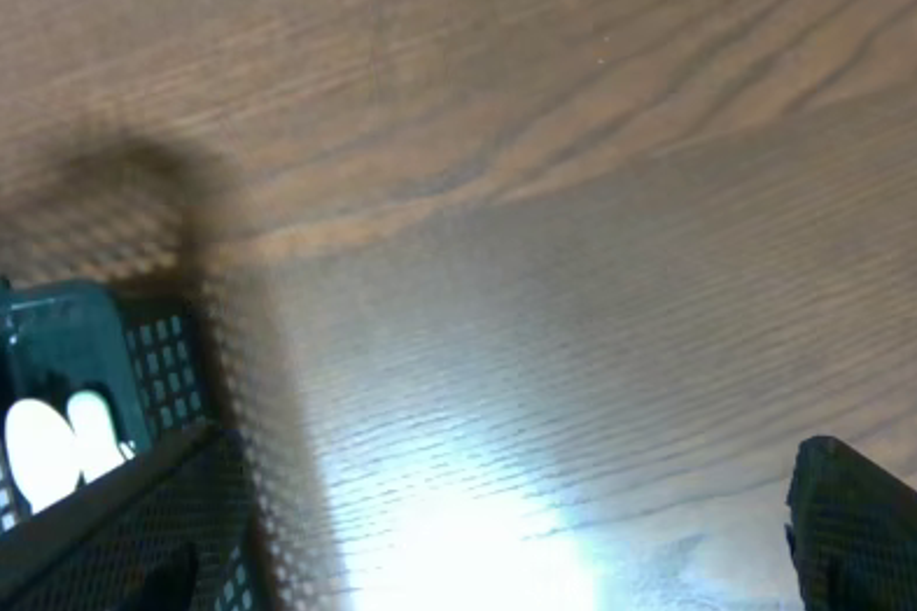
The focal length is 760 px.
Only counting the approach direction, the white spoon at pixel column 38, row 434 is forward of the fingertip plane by 21.4 centimetres.
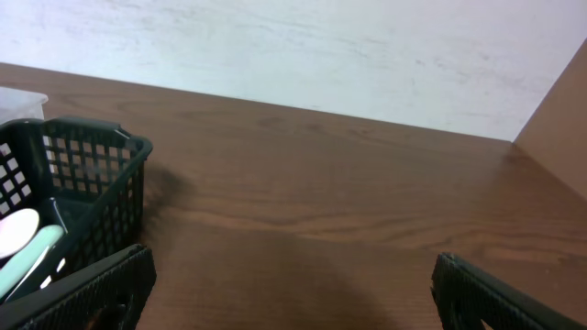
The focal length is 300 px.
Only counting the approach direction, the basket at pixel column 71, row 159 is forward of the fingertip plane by 18.8 centimetres.
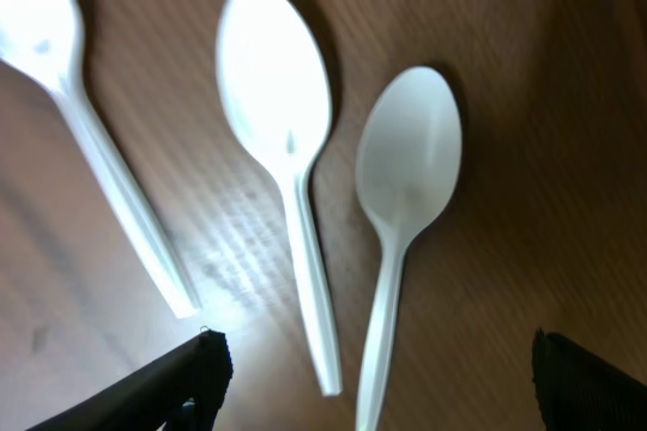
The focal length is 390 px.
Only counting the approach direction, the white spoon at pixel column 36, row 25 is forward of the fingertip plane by 8.3 centimetres.
